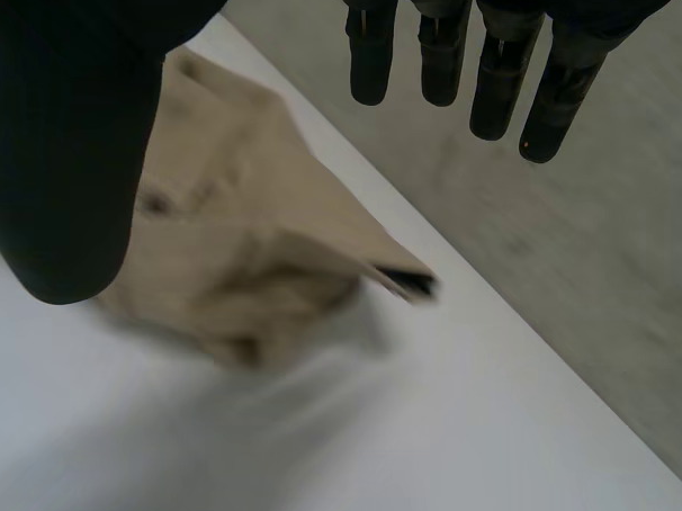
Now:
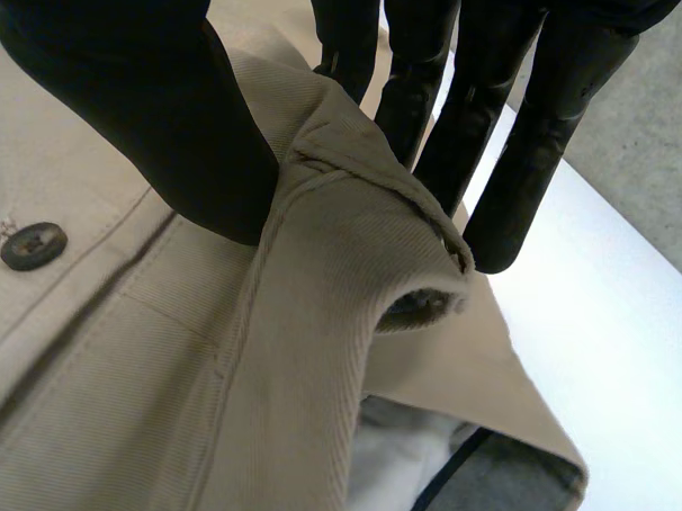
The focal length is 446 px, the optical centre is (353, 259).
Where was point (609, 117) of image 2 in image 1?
[452, 185]
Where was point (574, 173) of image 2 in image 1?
[430, 227]
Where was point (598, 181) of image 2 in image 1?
[448, 234]
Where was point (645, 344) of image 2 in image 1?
[481, 355]
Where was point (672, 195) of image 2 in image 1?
[498, 244]
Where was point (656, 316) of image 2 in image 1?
[489, 335]
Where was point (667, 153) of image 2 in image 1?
[492, 213]
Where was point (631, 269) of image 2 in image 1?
[472, 300]
